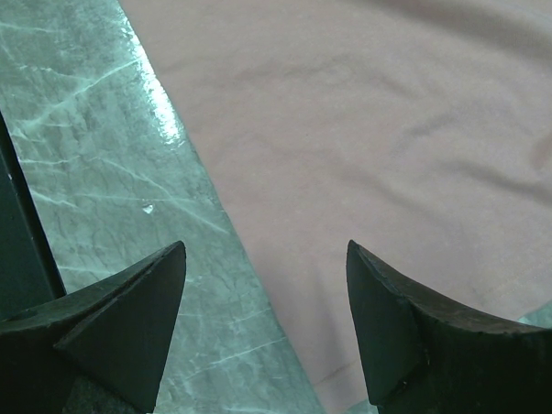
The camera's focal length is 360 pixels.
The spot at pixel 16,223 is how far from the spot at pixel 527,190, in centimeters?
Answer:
approx 34.0 centimeters
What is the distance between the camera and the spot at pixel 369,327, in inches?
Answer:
Estimated at 4.3 inches.
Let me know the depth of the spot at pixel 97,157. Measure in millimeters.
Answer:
The camera is 236 millimeters from the spot at pixel 97,157.
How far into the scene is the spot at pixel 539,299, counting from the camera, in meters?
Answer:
Close to 0.241 meters.
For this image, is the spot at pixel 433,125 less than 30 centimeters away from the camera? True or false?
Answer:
true
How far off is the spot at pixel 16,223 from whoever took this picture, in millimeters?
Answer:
239 millimeters, roughly.
